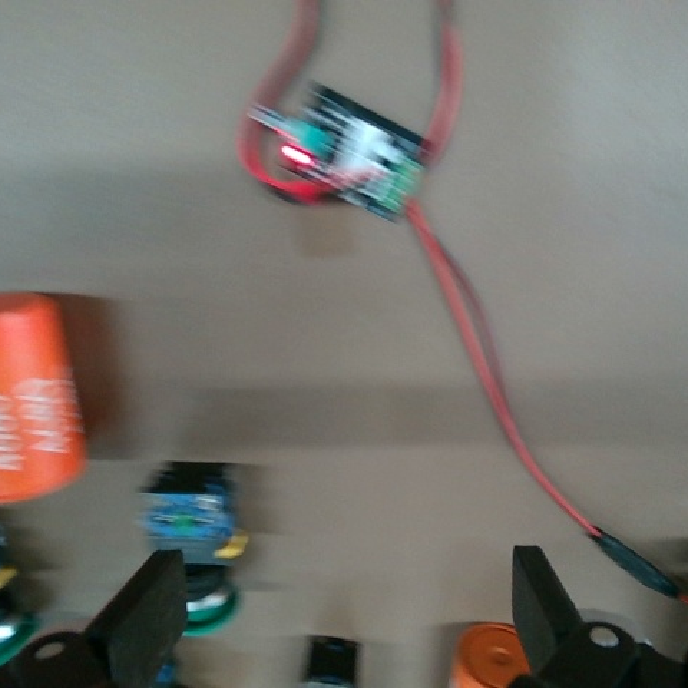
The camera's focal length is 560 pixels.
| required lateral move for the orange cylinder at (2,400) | left |
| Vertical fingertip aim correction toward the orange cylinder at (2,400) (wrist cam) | up |
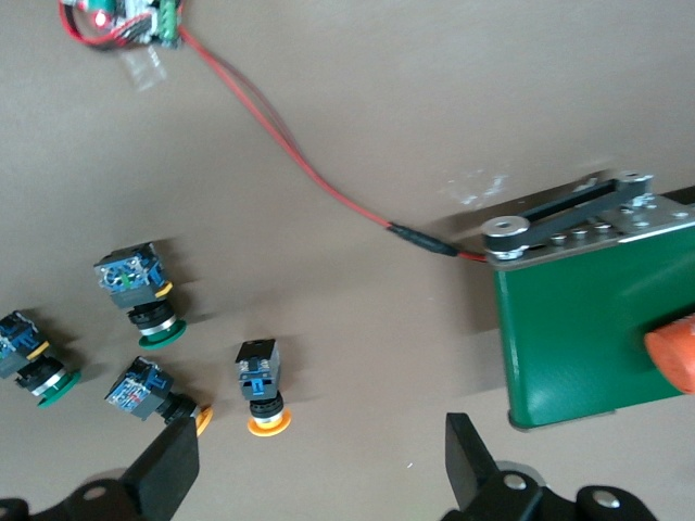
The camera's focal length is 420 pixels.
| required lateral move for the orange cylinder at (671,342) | right |
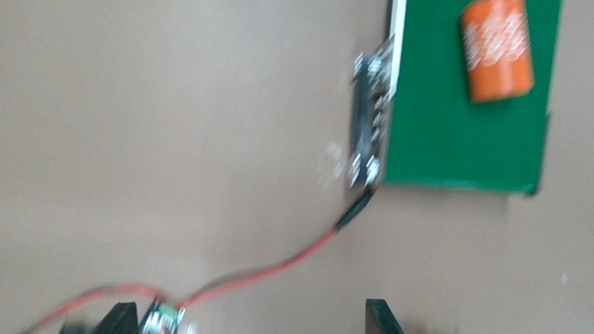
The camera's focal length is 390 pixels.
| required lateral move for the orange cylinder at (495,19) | right |
